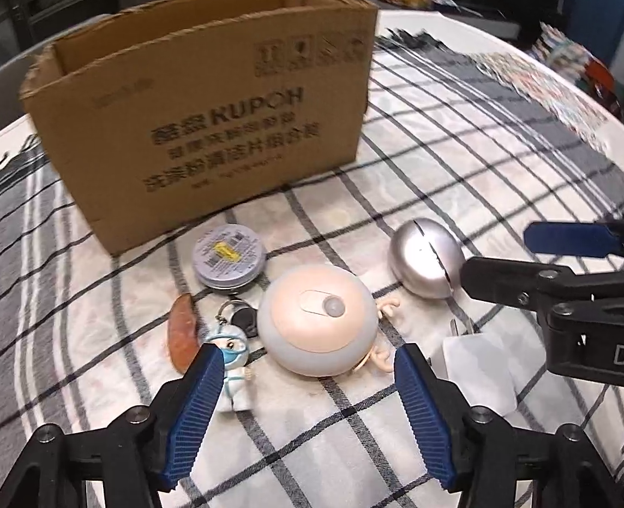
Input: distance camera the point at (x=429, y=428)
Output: roughly 7.8 centimetres
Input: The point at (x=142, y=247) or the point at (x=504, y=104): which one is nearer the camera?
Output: the point at (x=142, y=247)
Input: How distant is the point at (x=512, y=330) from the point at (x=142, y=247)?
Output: roughly 28.9 centimetres
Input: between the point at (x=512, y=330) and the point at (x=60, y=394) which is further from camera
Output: the point at (x=512, y=330)
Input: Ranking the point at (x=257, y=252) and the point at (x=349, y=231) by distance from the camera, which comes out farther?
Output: the point at (x=349, y=231)
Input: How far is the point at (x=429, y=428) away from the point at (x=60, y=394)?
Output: roughly 22.9 centimetres
